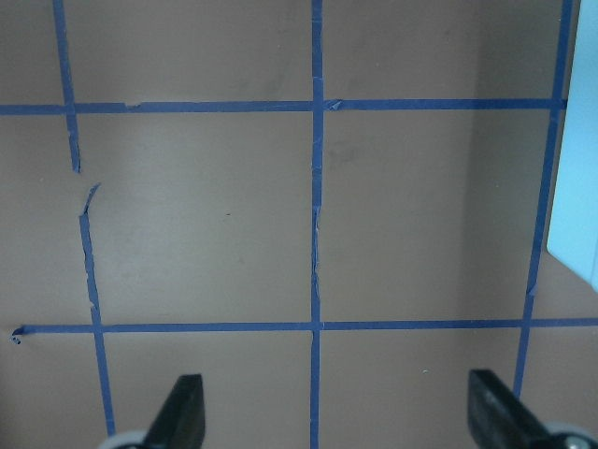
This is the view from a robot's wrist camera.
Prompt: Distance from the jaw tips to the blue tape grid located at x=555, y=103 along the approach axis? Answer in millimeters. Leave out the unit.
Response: 290

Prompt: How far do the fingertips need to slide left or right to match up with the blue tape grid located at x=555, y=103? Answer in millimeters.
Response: right 241

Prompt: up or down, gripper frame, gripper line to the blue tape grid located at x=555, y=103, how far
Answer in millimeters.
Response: up 147

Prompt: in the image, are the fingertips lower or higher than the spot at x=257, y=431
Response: higher

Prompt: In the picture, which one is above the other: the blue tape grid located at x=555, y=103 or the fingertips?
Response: the blue tape grid located at x=555, y=103

